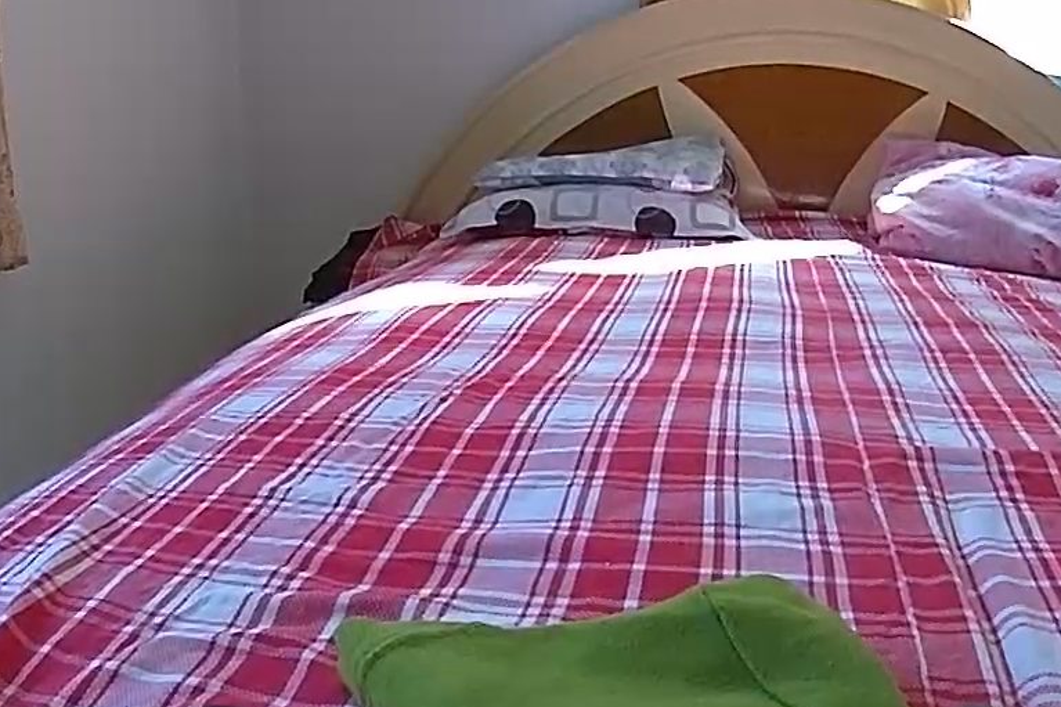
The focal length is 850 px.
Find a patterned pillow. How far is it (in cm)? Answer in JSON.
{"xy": [576, 204], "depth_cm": 158.8}
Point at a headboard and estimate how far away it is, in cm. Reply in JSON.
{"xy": [798, 78], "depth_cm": 169.6}
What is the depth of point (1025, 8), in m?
1.62
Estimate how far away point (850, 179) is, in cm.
176.5
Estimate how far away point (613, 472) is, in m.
0.63
